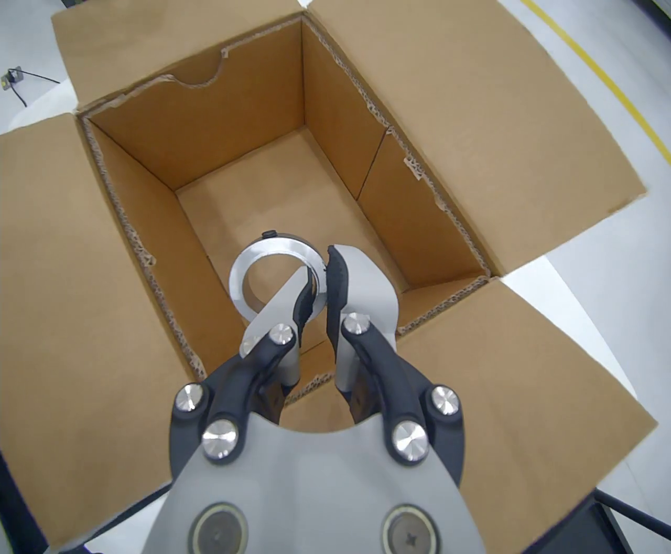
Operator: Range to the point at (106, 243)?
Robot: Close to 17.8 centimeters.
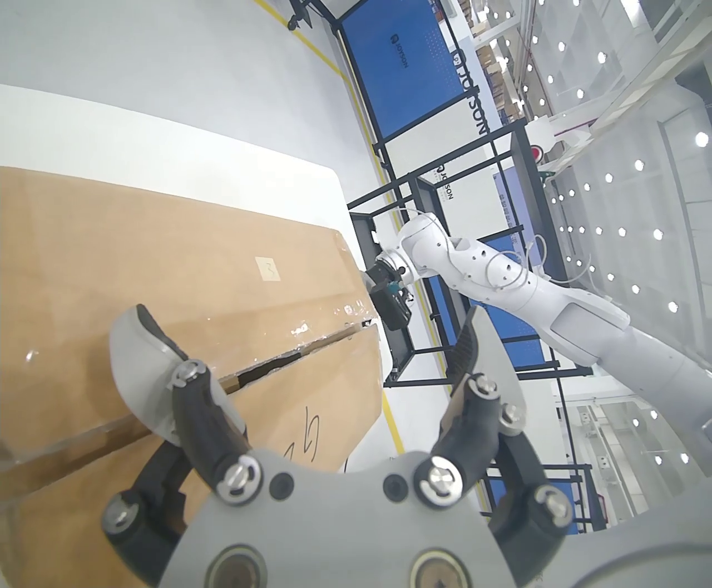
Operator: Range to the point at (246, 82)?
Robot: Close to 143.9 centimeters.
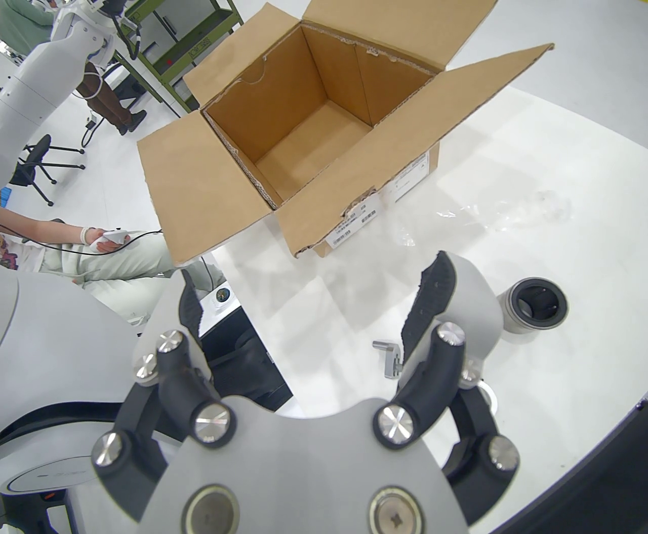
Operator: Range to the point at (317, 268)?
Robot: Close to 40.9 centimeters.
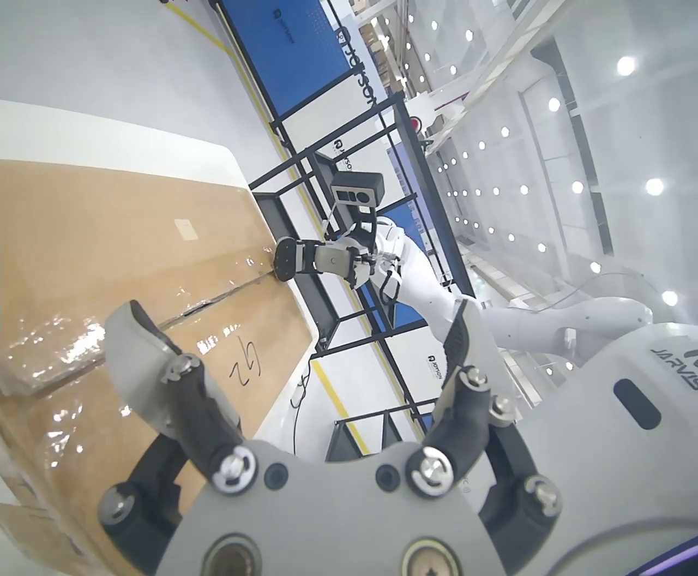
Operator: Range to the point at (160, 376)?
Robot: Close to 7.7 centimeters.
